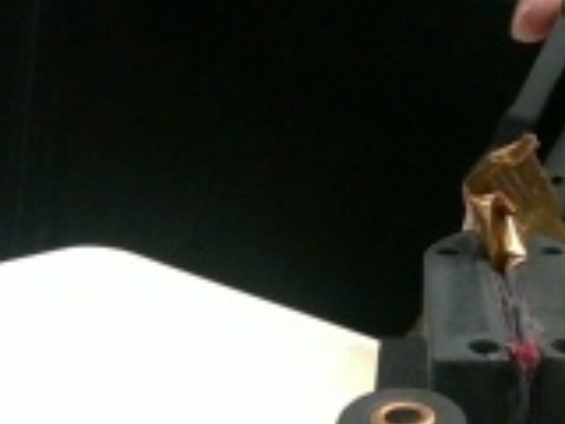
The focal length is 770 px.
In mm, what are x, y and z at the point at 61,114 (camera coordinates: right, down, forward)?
(-352, -155, 1357)

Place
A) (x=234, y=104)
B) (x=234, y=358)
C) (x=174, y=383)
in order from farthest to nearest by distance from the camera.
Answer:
1. (x=234, y=104)
2. (x=234, y=358)
3. (x=174, y=383)

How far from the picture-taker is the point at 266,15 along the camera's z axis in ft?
3.736

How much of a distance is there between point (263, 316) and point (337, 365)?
49 mm

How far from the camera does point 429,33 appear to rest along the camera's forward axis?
1005 millimetres

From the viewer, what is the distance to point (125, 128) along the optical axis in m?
1.287

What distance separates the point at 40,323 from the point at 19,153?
1.009 m

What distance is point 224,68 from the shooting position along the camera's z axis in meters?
1.181

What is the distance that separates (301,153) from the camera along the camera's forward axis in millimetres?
1118

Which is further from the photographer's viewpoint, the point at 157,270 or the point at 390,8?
the point at 390,8

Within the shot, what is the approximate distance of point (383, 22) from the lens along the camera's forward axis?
40.99 inches

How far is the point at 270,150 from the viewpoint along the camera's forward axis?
3.759 feet

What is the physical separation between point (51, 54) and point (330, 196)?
553 mm

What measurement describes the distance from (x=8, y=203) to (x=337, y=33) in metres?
0.671

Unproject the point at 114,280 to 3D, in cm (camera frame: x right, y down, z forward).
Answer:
(-9.1, 3.9, 44.9)

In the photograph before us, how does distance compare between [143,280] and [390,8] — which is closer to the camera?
[143,280]

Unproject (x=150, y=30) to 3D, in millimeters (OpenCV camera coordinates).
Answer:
(-194, -275, 1253)

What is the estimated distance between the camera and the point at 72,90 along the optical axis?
4.400 feet

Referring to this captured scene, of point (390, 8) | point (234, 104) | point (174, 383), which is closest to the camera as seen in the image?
point (174, 383)

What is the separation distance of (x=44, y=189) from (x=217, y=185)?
0.353 metres

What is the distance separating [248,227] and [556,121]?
99.0cm

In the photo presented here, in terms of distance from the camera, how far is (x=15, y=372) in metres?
0.368
